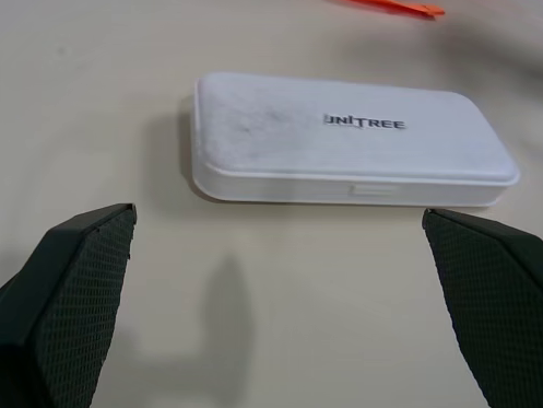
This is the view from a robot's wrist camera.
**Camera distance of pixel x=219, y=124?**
210 millimeters

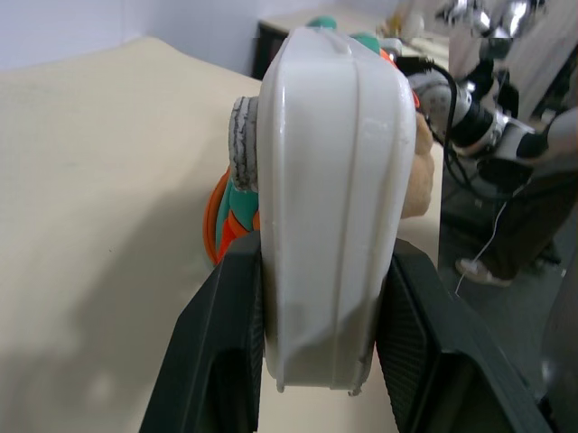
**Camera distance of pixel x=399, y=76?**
69 millimeters

